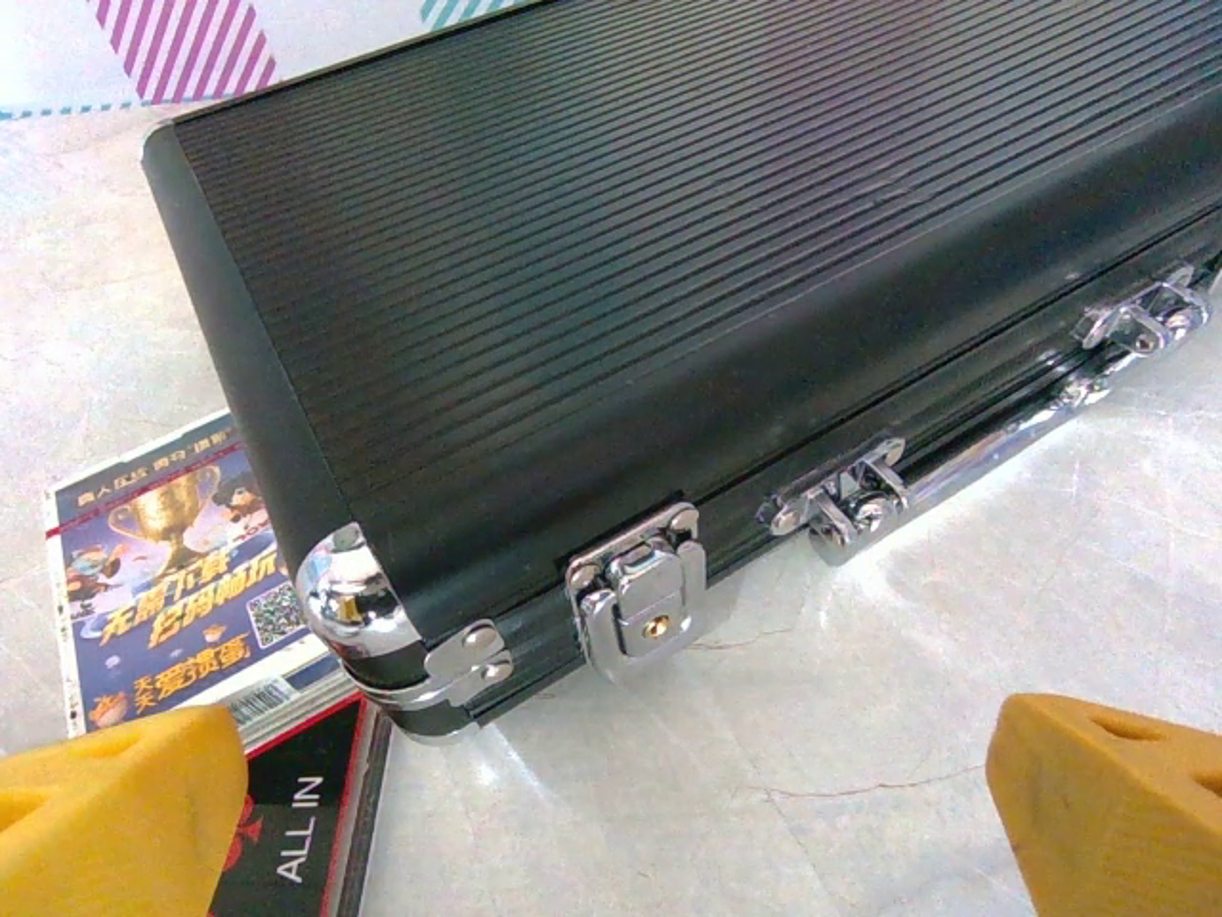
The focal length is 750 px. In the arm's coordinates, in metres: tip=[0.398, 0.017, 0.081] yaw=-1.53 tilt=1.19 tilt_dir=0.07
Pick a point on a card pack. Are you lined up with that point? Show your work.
Card pack: pixel (174, 574)
Spot straight below the gripper: (643, 878)
Offset right in the picture ≈ -0.108 m
Offset up in the picture ≈ 0.064 m
Picture right, in the arm's axes = (cos(yaw), sin(yaw)) = (cos(-1.53), sin(-1.53)) = (0.041, -0.999)
Picture up, in the arm's axes = (-sin(yaw), cos(yaw)) = (0.999, 0.041)
Move = offset right × picture right + offset up × picture up = -0.108 × (0.041, -0.999) + 0.064 × (0.999, 0.041) = (0.060, 0.111) m
New position = tip + move = (0.398, 0.017) + (0.060, 0.111) = (0.458, 0.128) m
Length of the move = √(0.060² + 0.111²) = 0.126 m
Lined up (within 0.02 m)? 0.126 ≥ 0.02, so no
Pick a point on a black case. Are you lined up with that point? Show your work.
Black case: pixel (726, 287)
Spot straight below the gripper: (643, 878)
Offset right in the picture ≈ 0.024 m
Offset up in the picture ≈ 0.087 m
Picture right, in the arm's axes = (cos(yaw), sin(yaw)) = (cos(-1.53), sin(-1.53)) = (0.041, -0.999)
Picture up, in the arm's axes = (-sin(yaw), cos(yaw)) = (0.999, 0.041)
Move = offset right × picture right + offset up × picture up = 0.024 × (0.041, -0.999) + 0.087 × (0.999, 0.041) = (0.088, -0.020) m
New position = tip + move = (0.398, 0.017) + (0.088, -0.020) = (0.486, -0.003) m
Length of the move = √(0.088² + (-0.020)²) = 0.090 m
Lined up (within 0.02 m)? 0.090 ≥ 0.02, so no
